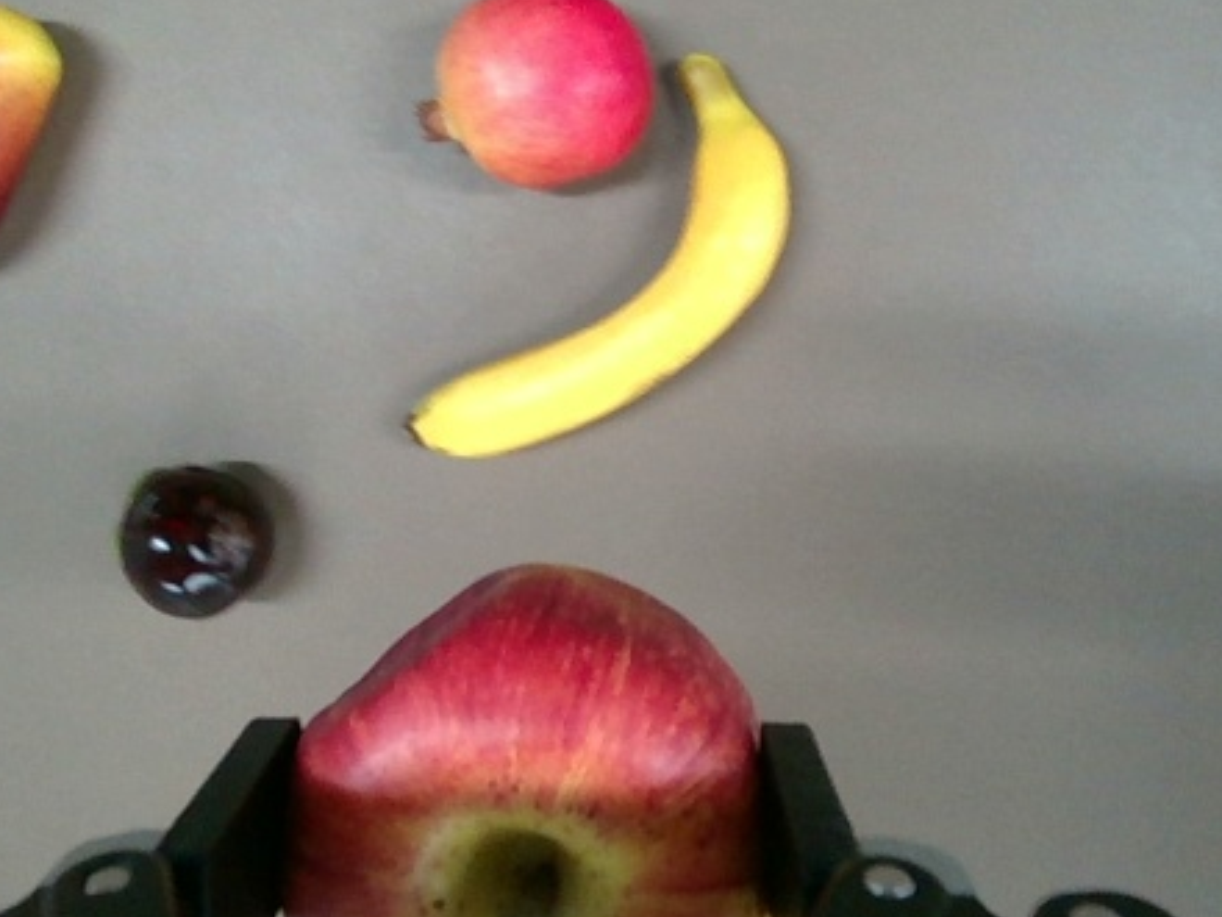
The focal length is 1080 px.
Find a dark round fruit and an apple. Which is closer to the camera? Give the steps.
Dark round fruit: at (198, 540), depth ~ 42.0 cm
Apple: at (526, 787), depth ~ 12.8 cm
Comparison: 12.8 < 42.0
Closer: apple
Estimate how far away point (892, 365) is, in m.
0.445
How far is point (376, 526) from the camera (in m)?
0.467
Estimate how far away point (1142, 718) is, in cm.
45.8
